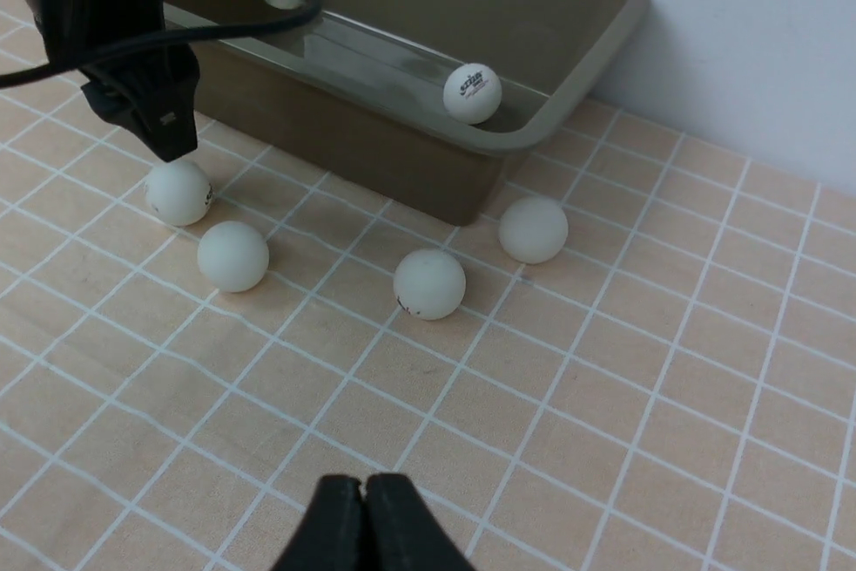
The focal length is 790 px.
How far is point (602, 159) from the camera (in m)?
0.55
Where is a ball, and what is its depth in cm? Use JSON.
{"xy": [428, 273], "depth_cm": 42.2}
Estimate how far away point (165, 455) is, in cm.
38.4
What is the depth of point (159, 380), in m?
0.41
